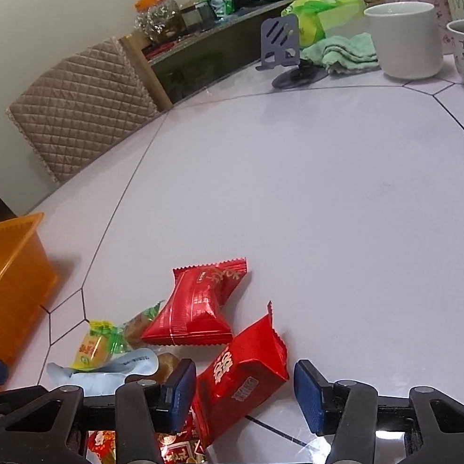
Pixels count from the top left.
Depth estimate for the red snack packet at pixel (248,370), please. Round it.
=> 15 centimetres or so.
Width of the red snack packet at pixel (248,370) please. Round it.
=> Looks like 3 centimetres.
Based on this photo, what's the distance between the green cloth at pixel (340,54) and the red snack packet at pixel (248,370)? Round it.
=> About 41 centimetres apart.
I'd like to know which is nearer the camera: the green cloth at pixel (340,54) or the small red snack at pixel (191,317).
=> That's the small red snack.
